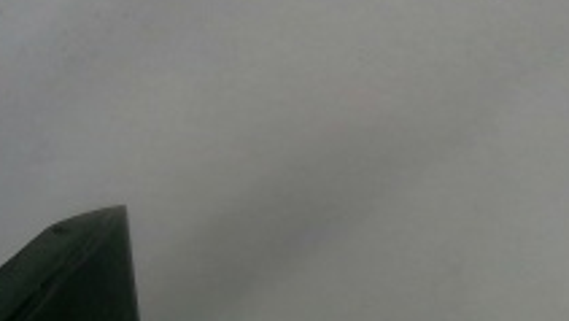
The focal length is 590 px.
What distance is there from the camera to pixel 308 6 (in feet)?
0.54

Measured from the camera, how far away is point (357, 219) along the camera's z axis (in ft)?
0.56

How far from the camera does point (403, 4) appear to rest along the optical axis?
6.58 inches

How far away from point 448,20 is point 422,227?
61 mm

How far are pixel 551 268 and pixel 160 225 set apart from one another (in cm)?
12.0

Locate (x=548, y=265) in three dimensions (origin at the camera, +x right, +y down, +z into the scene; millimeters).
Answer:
(83, 33, 177)

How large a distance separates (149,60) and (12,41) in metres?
0.04

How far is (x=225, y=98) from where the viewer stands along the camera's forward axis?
0.546ft

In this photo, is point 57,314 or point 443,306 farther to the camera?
point 443,306

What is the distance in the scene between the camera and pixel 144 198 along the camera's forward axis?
0.17 meters

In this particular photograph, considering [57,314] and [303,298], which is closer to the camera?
[57,314]

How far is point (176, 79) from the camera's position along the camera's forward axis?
0.542ft

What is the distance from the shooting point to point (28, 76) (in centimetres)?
16.3

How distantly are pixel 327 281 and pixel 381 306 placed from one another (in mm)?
19

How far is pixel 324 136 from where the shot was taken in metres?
0.17

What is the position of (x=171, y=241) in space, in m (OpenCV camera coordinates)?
(-0.032, 0.023, 0.169)

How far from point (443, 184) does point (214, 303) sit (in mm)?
77

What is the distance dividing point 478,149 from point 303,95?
5.5cm

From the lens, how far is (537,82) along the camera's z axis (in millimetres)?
172

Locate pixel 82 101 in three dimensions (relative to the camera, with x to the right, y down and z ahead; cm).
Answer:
(-5.5, -1.6, 16.4)
